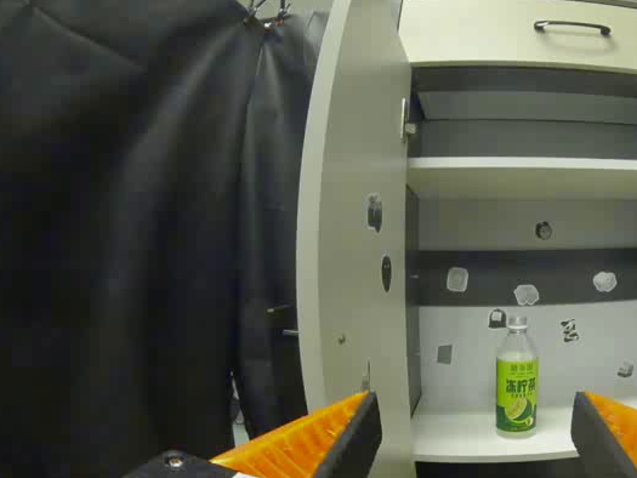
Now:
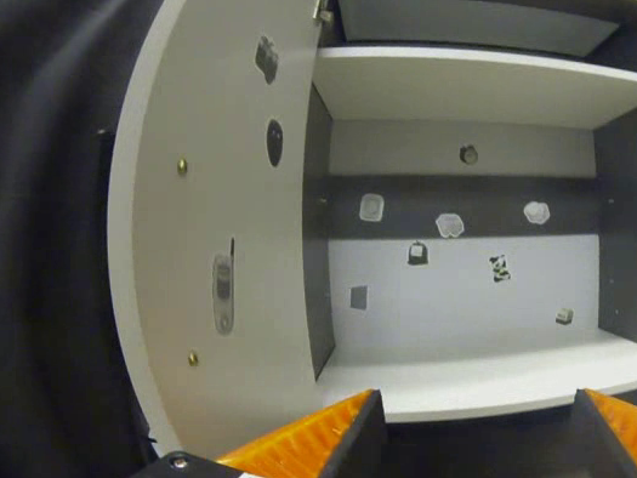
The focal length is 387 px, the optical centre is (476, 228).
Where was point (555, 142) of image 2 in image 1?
[622, 215]
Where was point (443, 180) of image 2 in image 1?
[521, 254]
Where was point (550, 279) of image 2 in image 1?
[614, 339]
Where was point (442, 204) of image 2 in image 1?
[519, 276]
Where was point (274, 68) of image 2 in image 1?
[379, 211]
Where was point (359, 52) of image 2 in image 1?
[444, 162]
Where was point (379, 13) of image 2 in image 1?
[451, 101]
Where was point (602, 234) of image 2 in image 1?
out of view
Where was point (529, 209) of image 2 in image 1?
[598, 278]
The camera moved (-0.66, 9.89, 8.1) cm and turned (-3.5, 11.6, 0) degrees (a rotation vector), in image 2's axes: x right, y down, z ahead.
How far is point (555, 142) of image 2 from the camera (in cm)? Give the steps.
Match in image 1: (622, 215)
Lens distortion: too large to triangulate
Estimated depth ≈ 66.8 cm
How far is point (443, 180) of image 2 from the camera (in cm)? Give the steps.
Match in image 1: (521, 254)
Lens distortion: too large to triangulate
Estimated depth ≈ 62.2 cm
